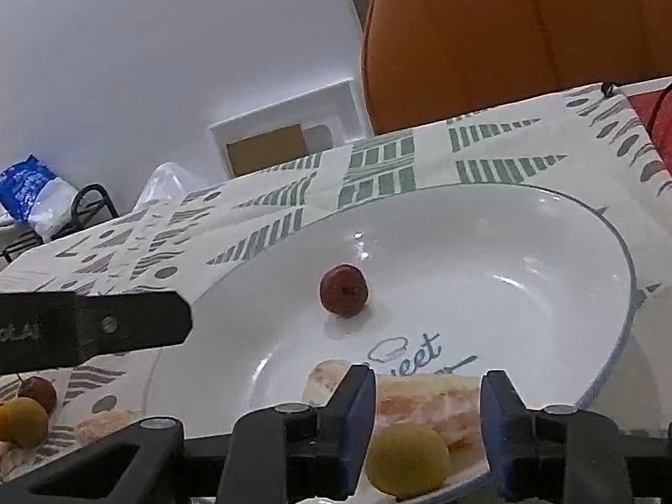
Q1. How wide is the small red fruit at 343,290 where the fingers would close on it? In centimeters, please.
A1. Side to side, the width of the small red fruit at 343,290 is about 2.6 centimeters.

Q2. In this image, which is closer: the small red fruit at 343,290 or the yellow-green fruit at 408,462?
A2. Measured from the camera, the closer of the small red fruit at 343,290 and the yellow-green fruit at 408,462 is the yellow-green fruit.

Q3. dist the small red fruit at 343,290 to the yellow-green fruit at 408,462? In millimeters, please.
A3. The segment joining the small red fruit at 343,290 and the yellow-green fruit at 408,462 has a length of 129 millimeters.

